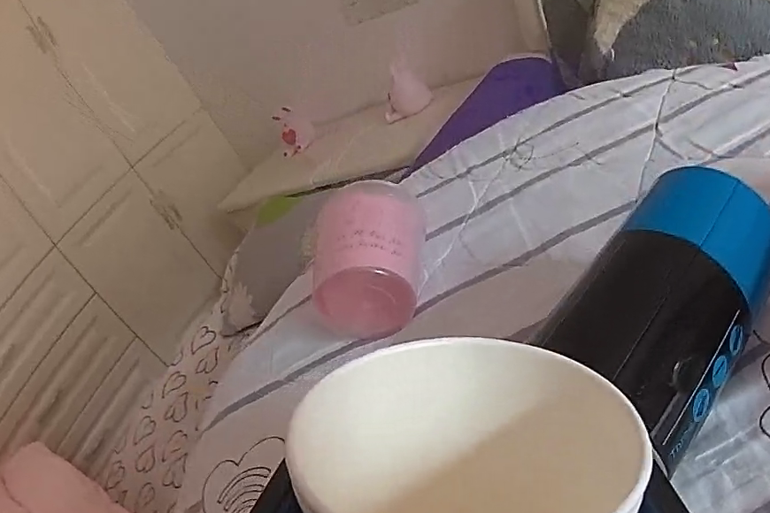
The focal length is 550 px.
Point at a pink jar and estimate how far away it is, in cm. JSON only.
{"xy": [370, 232], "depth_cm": 28.0}
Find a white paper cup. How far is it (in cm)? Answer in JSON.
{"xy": [468, 479], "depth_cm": 10.5}
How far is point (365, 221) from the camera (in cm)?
28.5
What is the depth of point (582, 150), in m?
0.349
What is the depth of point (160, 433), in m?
1.169
